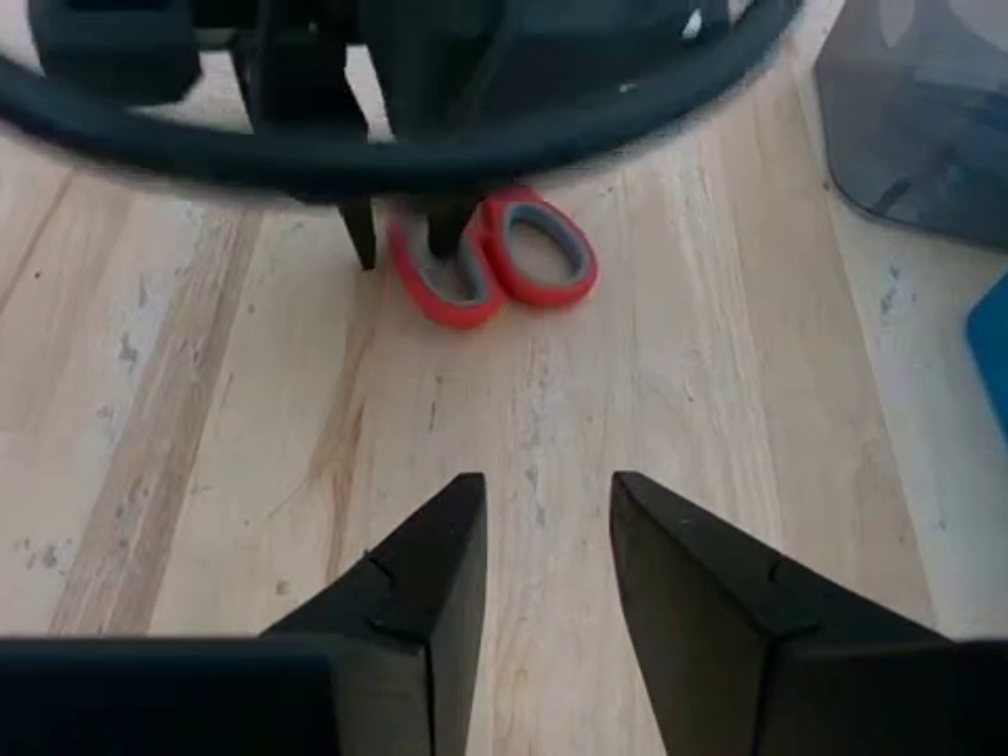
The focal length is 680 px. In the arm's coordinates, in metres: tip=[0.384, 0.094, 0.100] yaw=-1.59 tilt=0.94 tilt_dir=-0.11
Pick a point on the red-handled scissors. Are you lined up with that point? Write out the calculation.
Red-handled scissors: pixel (460, 286)
Going straight down, the gripper lands at: (477, 636)
Gap right in the image ≈ -0.007 m
Gap up in the image ≈ 0.120 m
Image right, in the arm's axes = (cos(yaw), sin(yaw)) = (cos(-1.59), sin(-1.59)) = (-0.019, -1.000)
Image up, in the arm's axes = (-sin(yaw), cos(yaw)) = (1.000, -0.019)
Move = gap right × image right + gap up × image up = -0.007 × (-0.019, -1.000) + 0.120 × (1.000, -0.019) = (0.120, 0.005) m
Goal = tip + move = (0.384, 0.094) + (0.120, 0.005) = (0.504, 0.099) m
Distance to move = √(0.120² + 0.005²) = 0.120 m
Lined up (within 0.02 m)? 0.120 ≥ 0.02, so no
